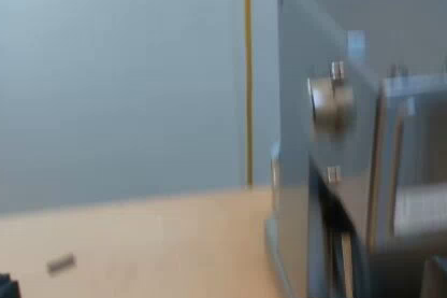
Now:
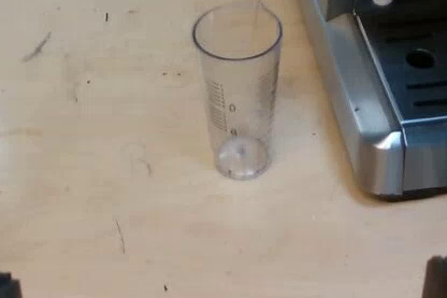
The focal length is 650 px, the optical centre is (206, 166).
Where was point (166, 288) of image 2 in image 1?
out of view
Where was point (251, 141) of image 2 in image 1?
out of view
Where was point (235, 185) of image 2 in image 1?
out of view
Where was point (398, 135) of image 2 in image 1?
out of view
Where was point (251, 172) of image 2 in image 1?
out of view
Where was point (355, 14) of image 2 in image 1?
out of view
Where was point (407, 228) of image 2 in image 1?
out of view
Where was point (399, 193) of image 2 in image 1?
out of view
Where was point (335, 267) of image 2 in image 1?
out of view
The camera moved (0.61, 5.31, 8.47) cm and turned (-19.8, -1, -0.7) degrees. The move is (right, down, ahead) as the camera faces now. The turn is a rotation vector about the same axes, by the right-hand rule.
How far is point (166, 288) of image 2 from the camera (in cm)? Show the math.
Match in image 1: out of view, so can't triangulate
Depth by eye: about 40.0 cm
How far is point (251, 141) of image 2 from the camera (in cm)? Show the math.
Match in image 1: out of view, so can't triangulate
Depth by eye: about 42.8 cm
